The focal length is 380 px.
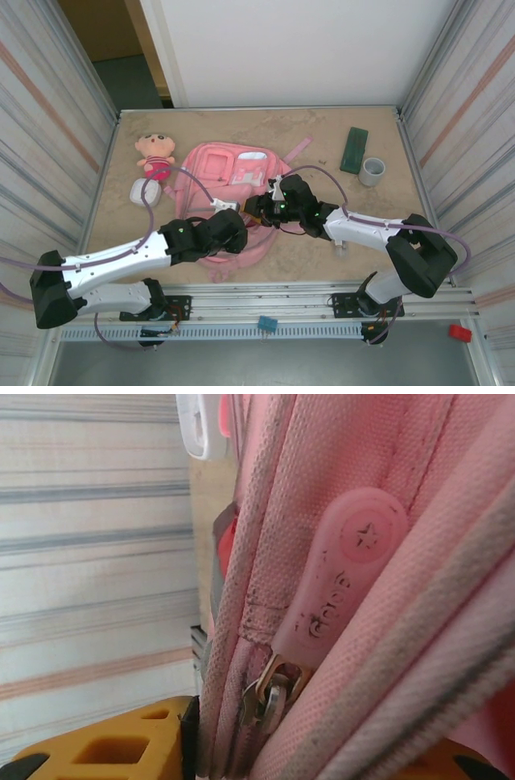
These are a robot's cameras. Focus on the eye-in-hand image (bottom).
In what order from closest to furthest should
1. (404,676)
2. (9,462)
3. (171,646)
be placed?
1. (404,676)
2. (9,462)
3. (171,646)

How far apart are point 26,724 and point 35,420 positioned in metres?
0.48

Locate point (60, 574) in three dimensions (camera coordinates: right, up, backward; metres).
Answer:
(-0.312, 0.020, -0.591)

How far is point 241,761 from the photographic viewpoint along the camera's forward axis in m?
0.08

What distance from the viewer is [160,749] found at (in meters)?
0.07

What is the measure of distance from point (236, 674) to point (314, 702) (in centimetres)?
1.8

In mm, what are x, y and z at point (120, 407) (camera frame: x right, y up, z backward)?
(-214, 280, -576)

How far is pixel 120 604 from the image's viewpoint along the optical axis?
0.64m

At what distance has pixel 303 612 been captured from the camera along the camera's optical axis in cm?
6.7

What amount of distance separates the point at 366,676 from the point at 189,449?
427 mm

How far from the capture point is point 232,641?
0.235 ft

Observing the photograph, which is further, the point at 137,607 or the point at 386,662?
the point at 137,607

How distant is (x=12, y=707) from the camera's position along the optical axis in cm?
60.4

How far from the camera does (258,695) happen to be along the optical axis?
2.86 inches

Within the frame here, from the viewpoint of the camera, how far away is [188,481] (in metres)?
0.64

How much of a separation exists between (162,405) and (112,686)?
486 millimetres

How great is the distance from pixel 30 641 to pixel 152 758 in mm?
635

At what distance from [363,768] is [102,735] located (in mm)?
48

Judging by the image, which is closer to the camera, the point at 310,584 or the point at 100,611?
the point at 310,584

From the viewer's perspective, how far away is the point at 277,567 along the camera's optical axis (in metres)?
0.07

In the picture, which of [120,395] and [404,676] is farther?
[120,395]

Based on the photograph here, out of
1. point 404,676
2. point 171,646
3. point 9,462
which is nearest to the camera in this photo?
point 404,676

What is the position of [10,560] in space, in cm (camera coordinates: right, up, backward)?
(-37.1, 4.1, -55.8)
